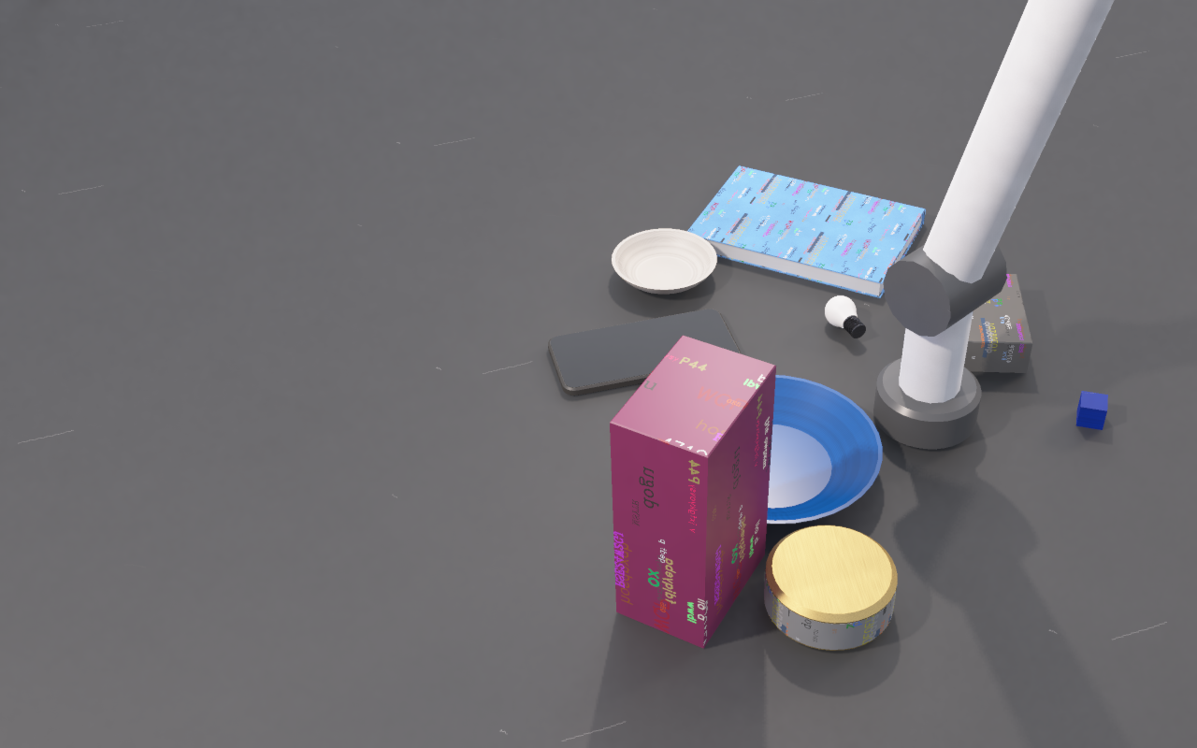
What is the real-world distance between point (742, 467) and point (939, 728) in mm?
199

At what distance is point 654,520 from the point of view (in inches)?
34.88

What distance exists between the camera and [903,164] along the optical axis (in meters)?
1.378

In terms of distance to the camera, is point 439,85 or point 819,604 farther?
point 439,85

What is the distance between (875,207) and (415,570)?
21.87 inches

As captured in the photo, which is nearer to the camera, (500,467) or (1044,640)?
(1044,640)

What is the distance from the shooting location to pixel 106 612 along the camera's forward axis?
3.206 ft

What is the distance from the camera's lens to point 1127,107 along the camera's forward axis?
144.6 centimetres

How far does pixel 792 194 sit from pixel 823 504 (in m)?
0.393

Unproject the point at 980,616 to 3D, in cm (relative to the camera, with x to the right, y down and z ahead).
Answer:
(25.1, 15.9, 95.1)

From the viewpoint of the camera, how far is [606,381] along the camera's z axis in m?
1.134

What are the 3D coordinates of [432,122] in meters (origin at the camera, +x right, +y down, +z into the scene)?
(-0.168, -0.254, 1.465)

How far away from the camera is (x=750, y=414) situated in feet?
2.865

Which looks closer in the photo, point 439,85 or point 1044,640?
point 1044,640

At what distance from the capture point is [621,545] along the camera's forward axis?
3.010ft

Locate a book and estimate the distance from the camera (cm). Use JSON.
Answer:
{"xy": [809, 230], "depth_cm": 127.0}

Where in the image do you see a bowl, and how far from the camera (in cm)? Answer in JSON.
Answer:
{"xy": [664, 260], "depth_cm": 126.3}

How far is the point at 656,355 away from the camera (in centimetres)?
115.6

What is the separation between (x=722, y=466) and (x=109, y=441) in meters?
0.514
